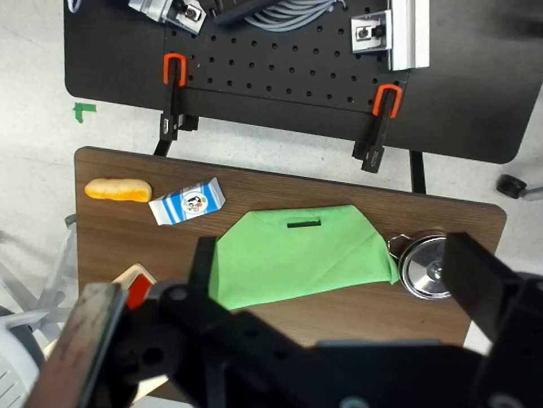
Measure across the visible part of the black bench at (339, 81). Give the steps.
Physical size ≈ 60.9 cm
Edges: (65, 81), (542, 81)
Apparent size = 542 - 65 = 477 px
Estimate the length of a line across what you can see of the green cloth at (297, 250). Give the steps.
Physical size ≈ 13.8 cm
Edges: (291, 209), (304, 295)
Apparent size = √((304 - 291)² + (295 - 209)²) = 87 px
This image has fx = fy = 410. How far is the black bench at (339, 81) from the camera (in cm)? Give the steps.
Depth = focal length · physical size / apparent size = 410 · 60.9 / 477 = 52.3 cm
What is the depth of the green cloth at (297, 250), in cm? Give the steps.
Depth = focal length · physical size / apparent size = 410 · 13.8 / 87 = 65.0 cm
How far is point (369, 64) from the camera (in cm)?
50.6
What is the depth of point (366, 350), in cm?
9.4
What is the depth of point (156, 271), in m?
0.681
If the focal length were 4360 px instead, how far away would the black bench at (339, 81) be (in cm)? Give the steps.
Depth = focal length · physical size / apparent size = 4360 · 60.9 / 477 = 556.7 cm
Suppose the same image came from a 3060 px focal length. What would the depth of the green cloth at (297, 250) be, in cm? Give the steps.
Depth = focal length · physical size / apparent size = 3060 · 13.8 / 87 = 485.4 cm
